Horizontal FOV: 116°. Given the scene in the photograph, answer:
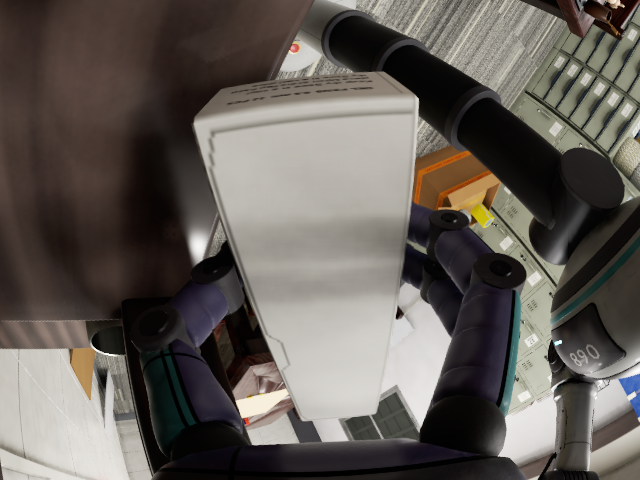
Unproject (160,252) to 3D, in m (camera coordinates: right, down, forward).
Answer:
(-0.067, 0.005, 0.122)

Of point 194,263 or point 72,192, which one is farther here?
point 194,263

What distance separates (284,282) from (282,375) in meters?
0.057

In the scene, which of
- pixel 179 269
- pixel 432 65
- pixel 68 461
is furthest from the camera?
pixel 68 461

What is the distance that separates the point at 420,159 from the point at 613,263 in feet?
6.497

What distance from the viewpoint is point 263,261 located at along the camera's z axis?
3.08 inches

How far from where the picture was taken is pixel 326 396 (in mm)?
138

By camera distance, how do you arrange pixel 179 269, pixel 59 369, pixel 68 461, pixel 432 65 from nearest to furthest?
pixel 179 269 → pixel 432 65 → pixel 68 461 → pixel 59 369

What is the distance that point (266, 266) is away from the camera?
7.9cm

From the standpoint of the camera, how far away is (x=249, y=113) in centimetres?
5.4

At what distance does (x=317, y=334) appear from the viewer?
0.331ft

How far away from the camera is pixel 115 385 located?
9.046 ft

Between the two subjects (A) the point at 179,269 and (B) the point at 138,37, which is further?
(A) the point at 179,269

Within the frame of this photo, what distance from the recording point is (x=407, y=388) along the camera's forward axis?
3304 mm

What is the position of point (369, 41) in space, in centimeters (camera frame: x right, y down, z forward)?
(9.5, -38.1, 51.9)

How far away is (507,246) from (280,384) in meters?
1.986

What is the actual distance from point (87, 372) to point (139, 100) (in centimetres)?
231.1

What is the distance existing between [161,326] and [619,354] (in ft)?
1.127

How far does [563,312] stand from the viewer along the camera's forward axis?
258mm

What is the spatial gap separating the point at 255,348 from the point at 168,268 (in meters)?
1.689

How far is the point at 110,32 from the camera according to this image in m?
0.056

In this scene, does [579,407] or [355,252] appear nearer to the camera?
[355,252]

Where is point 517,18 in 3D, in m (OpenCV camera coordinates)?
(1.256, -1.408, 1.379)
